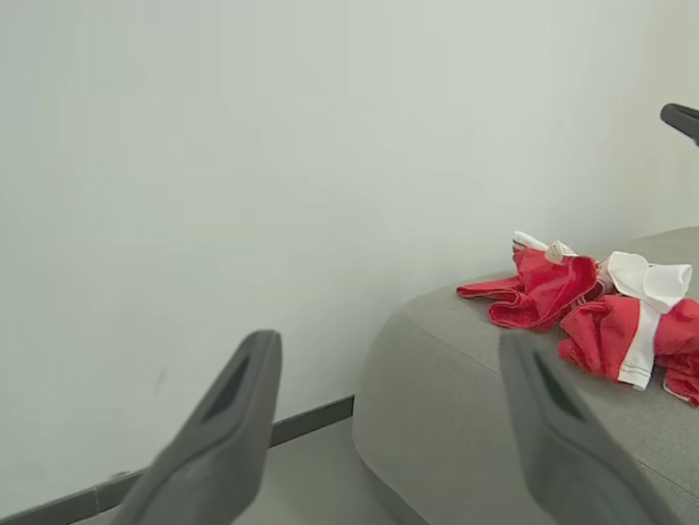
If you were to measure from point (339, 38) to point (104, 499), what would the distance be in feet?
2.409

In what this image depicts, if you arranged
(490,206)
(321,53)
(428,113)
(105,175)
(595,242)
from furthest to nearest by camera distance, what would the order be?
1. (595,242)
2. (490,206)
3. (428,113)
4. (321,53)
5. (105,175)

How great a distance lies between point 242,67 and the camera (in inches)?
28.28

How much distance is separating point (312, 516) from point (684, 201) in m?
1.446

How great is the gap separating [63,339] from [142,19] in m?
0.388

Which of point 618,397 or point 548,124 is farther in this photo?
point 548,124

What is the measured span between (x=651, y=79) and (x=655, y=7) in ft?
0.524

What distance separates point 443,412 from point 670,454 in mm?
248

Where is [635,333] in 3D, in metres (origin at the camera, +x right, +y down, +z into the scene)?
(0.283, 0.070, 0.513)

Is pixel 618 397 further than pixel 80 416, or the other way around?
pixel 80 416

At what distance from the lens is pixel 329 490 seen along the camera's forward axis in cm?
87.8

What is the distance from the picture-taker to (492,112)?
0.982 metres

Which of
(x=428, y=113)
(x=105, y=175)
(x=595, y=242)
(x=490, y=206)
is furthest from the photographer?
(x=595, y=242)

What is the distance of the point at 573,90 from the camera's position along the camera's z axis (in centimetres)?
109.3

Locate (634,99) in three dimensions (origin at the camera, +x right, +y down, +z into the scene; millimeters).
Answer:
(655, -374, 1230)

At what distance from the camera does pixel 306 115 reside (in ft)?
2.577

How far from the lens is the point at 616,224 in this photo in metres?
1.387

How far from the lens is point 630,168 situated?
1.329 meters

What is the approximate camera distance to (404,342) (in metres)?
0.699

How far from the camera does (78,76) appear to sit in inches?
24.72

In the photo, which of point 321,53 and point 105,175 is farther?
point 321,53

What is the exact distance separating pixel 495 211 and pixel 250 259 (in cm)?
52.0

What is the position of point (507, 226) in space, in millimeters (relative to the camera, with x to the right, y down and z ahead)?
(331, -74, 1124)
